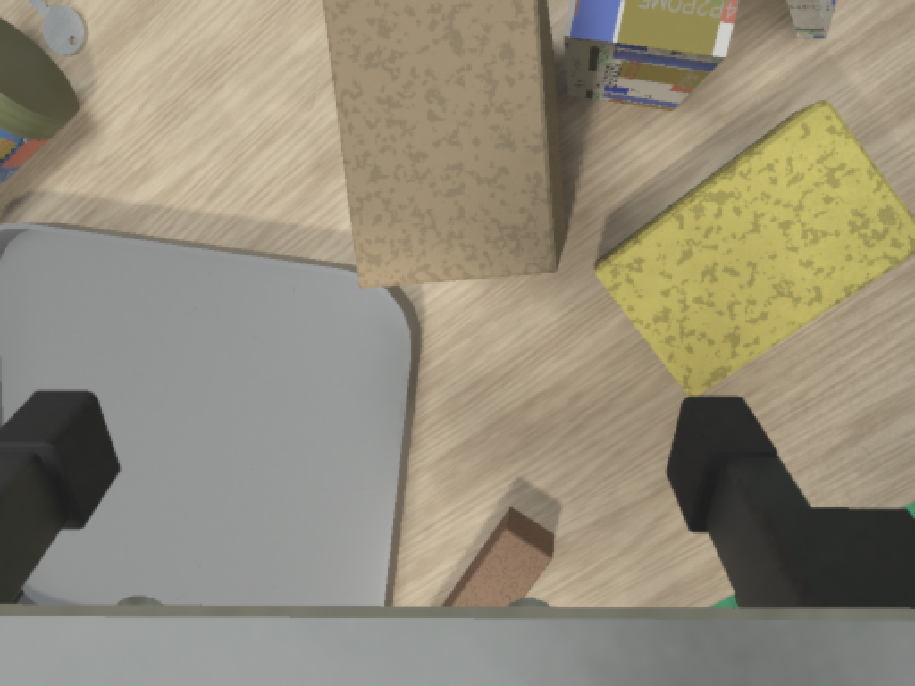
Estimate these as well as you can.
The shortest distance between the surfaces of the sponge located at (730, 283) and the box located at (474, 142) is 16 millimeters.
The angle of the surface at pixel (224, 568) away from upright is 90°.
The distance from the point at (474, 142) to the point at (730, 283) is 159 millimeters.
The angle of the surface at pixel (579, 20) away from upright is 90°.
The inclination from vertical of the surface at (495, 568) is 90°.
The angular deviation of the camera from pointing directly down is 15°.
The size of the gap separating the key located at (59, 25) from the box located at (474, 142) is 176 millimeters.
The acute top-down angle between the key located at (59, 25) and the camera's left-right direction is 28°.
